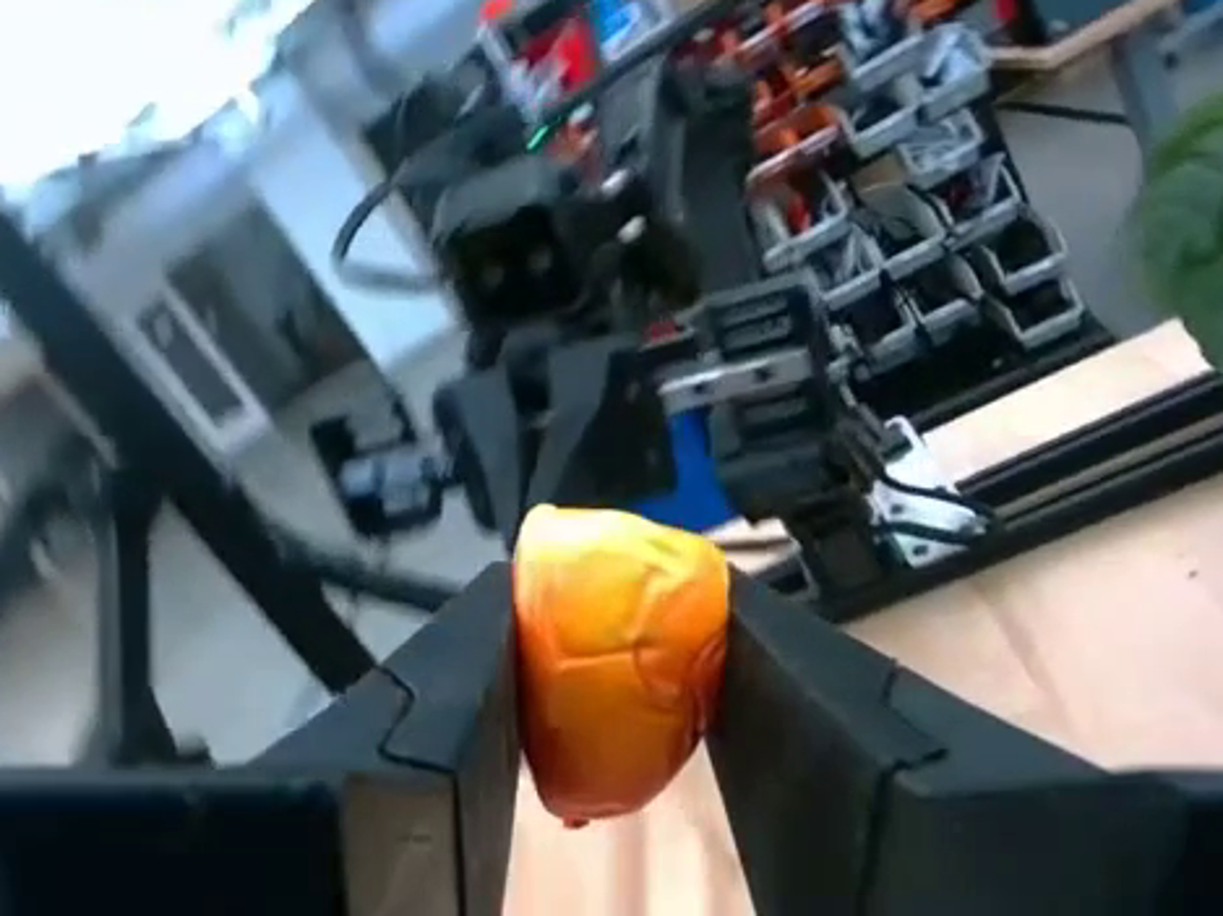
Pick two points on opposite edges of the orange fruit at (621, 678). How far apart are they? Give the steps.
True size ≈ 3.6 cm
Endpoints: (621, 512), (621, 815)
Size in the image = 815 − 512 = 303 px
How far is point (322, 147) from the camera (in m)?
4.929
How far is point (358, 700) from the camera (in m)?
0.067
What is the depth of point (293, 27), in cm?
477.8
